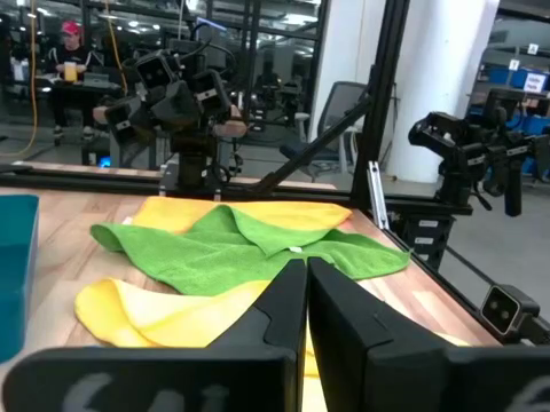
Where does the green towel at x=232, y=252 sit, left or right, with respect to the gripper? Left
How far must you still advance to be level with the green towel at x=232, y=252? 365 millimeters
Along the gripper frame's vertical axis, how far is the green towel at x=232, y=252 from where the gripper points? Down: 175 millimeters
